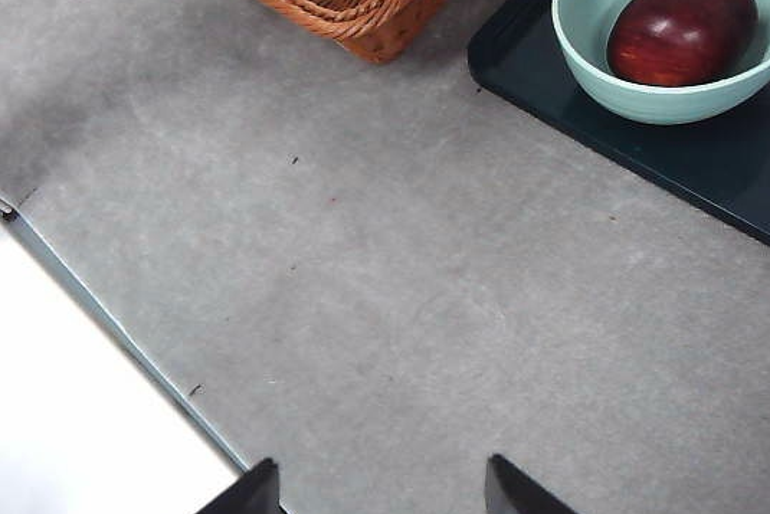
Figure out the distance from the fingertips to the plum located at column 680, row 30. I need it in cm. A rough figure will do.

29 centimeters

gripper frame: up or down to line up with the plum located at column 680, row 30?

up

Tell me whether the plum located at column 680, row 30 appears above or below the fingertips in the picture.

above

